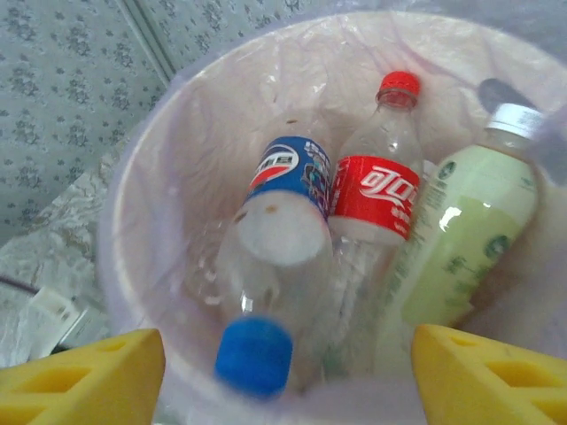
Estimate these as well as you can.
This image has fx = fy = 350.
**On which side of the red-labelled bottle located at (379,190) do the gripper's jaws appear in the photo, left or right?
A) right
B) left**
B) left

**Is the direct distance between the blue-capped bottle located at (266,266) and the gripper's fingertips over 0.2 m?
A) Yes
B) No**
B) No

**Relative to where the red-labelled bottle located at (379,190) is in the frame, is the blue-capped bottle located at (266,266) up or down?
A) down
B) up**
A) down

